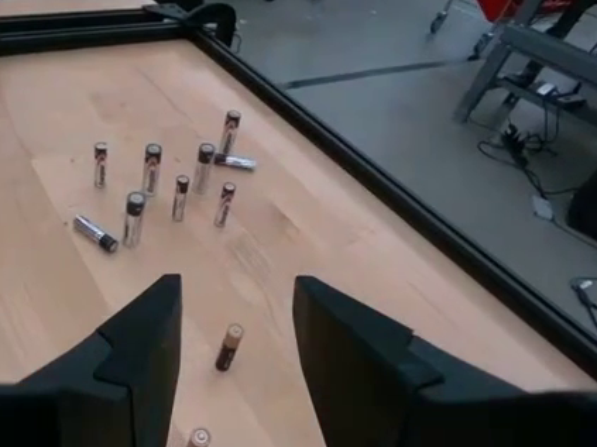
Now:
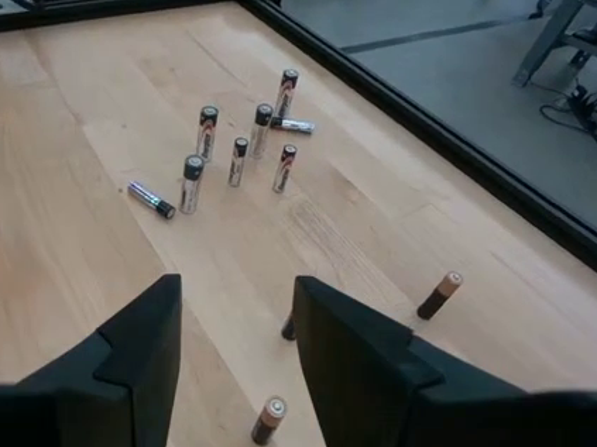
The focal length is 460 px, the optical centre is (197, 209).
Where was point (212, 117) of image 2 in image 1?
[156, 155]
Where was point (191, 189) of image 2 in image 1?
[133, 224]
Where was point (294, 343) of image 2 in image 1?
[226, 372]
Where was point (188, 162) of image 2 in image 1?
[130, 199]
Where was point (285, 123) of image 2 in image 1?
[229, 160]
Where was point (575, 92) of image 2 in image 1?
[507, 130]
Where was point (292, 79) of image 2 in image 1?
[235, 119]
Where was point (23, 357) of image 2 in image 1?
out of view
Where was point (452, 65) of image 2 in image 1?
[398, 101]
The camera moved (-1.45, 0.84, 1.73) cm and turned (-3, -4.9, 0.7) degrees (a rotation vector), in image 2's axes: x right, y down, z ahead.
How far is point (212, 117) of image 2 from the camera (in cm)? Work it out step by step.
In image 1: (156, 155)
Lens distortion: small
Without the rotation = (156, 155) rotated by (3, 4.9, -0.7) degrees = (194, 131)
Disparity in x = 194 − 212 = -18 px
Pixels from centre = 194 − 197 = -3 px
Depth = (focal length × move right − pixels from centre × move ahead) / disparity = (460 × (-1.45) − (-3) × 1.73) / (-18) = (-667 − (-5.19)) / (-18) = -661.81 / (-18) = 36.8 cm
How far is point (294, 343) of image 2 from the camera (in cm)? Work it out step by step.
In image 1: (226, 372)
Lens distortion: small
Without the rotation = (226, 372) rotated by (3, 4.9, -0.7) degrees = (267, 346)
Disparity in x = 267 − 294 = -27 px
Pixels from centre = 267 − 197 = 70 px
Depth = (focal length × move right − pixels from centre × move ahead) / disparity = (460 × (-1.45) − 70 × 1.73) / (-27) = (-667 − 121.1) / (-27) = -788.1 / (-27) = 29.2 cm
